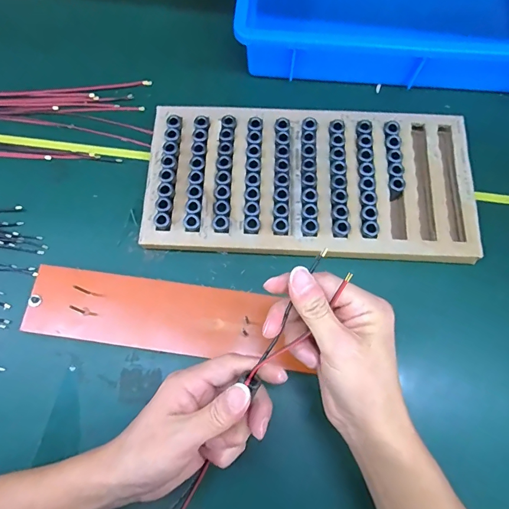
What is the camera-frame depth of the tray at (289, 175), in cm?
44.9
